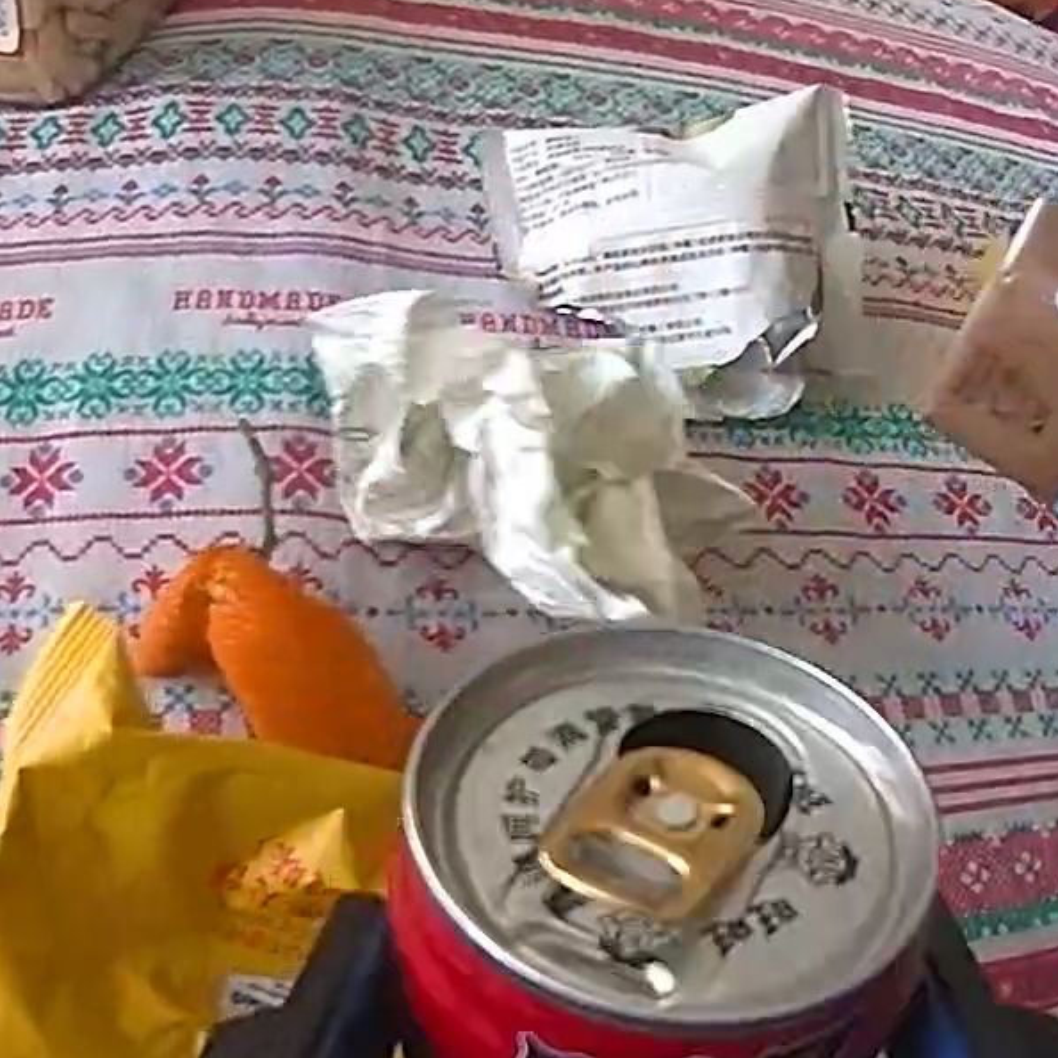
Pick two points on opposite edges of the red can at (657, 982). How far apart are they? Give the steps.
Actual span ≈ 4.7 cm
Edge pixels: (403, 982), (914, 982)
Apparent span = 914 - 403 = 511 px
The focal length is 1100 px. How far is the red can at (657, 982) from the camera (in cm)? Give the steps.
Distance = focal length × actual span / apparent span = 1100 × 4.7 / 511 = 10.1 cm
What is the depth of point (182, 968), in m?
0.157
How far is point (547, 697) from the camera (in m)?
0.110
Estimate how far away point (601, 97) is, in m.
0.315
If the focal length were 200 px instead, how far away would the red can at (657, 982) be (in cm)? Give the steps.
Distance = focal length × actual span / apparent span = 200 × 4.7 / 511 = 1.8 cm
